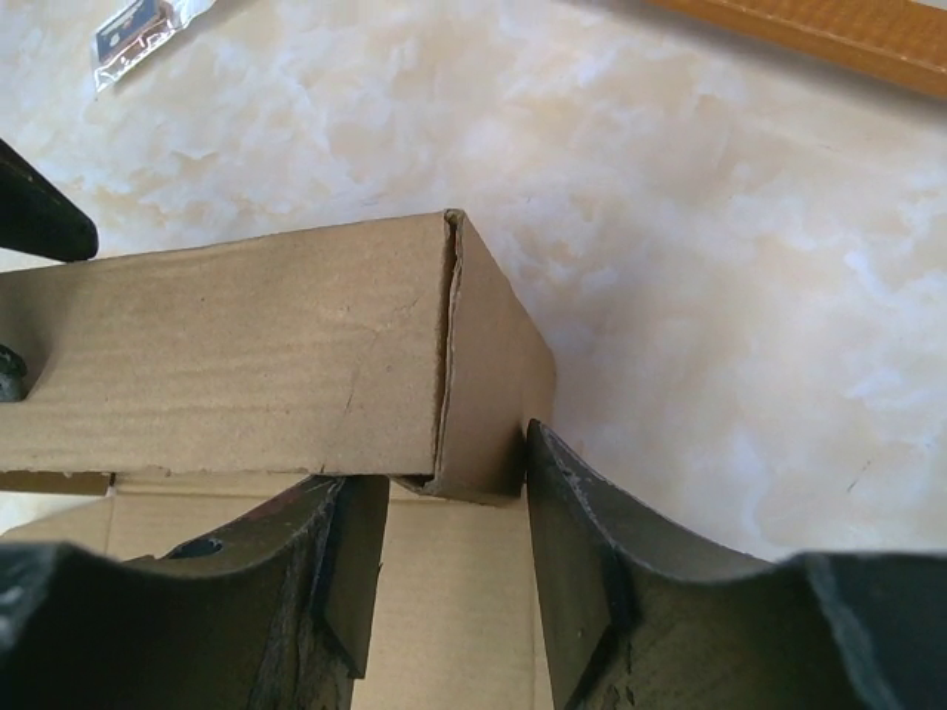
Can you tell me which way the gripper should slide sideways to line up with the cardboard @ (373, 346)? left
Should the gripper move to the right or to the left in order to pull away from the small plastic packet @ (139, 28)? right
to bring the cardboard @ (373, 346) to the small plastic packet @ (139, 28), closer to camera or farther from camera? farther
To get the cardboard @ (373, 346) onto the small plastic packet @ (139, 28), is the required image direction down or up? up
